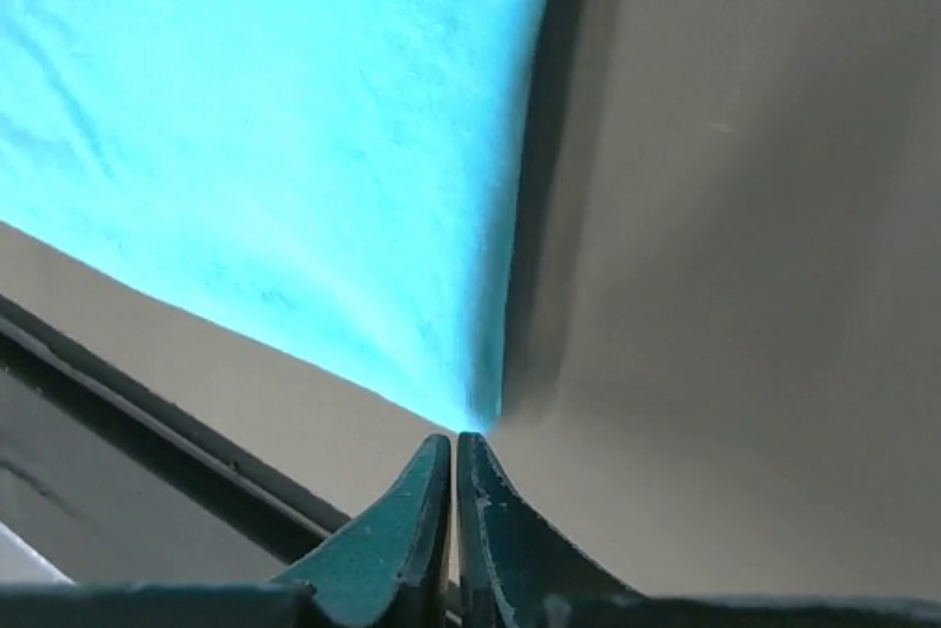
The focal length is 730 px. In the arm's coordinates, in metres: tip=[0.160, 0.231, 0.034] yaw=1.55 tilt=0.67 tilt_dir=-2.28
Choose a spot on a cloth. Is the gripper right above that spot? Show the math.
Cloth: pixel (248, 120)
Where the gripper would land: (496, 406)
Offset right in the image: about -0.061 m
Offset up in the image: about 0.058 m
Image right, in the arm's axes = (cos(yaw), sin(yaw)) = (cos(1.55), sin(1.55)) = (0.021, 1.000)
Image up, in the arm's axes = (-sin(yaw), cos(yaw)) = (-1.000, 0.021)
Move = offset right * image right + offset up * image up = -0.061 * (0.021, 1.000) + 0.058 * (-1.000, 0.021) = (-0.059, -0.060) m
New position = tip + move = (0.160, 0.231) + (-0.059, -0.060) = (0.101, 0.171) m
Distance to move = sqrt((-0.059)^2 + (-0.060)^2) = 0.084 m
Lined up (within 0.02 m)? 0.084 >= 0.02, so no
